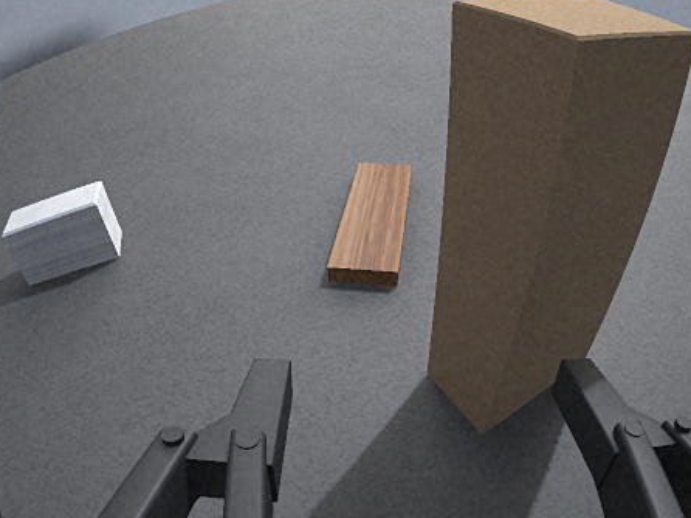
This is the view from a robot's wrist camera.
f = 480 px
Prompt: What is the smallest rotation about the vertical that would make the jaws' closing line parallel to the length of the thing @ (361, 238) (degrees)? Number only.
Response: 81

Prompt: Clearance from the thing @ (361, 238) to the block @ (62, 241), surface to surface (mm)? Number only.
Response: 130

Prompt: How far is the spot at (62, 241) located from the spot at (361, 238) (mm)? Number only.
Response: 173

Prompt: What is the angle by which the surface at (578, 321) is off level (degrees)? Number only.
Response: 90

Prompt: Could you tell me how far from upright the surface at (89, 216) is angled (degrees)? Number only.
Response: 1

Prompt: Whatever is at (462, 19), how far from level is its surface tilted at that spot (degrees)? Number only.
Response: 90

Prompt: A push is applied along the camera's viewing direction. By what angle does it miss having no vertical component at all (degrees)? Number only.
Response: 40

